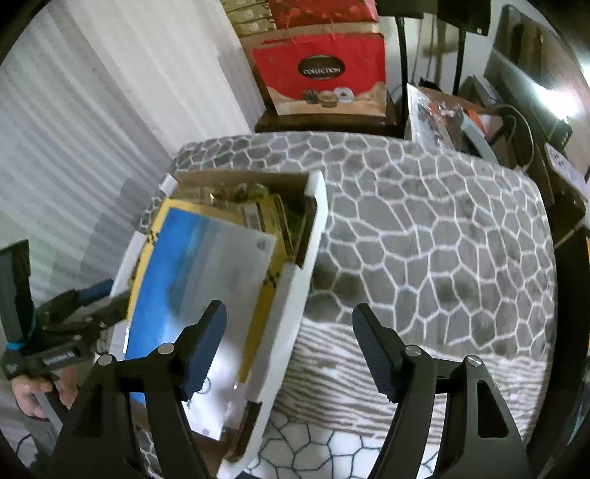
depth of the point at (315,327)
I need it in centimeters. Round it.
18 centimeters.
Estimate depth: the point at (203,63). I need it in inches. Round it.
14 inches.
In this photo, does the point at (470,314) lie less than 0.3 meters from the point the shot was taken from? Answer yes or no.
Yes.
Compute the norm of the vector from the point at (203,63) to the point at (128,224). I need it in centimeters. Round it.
43 centimeters.
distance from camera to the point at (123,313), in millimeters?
157 millimeters.
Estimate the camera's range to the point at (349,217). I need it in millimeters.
217 millimeters.
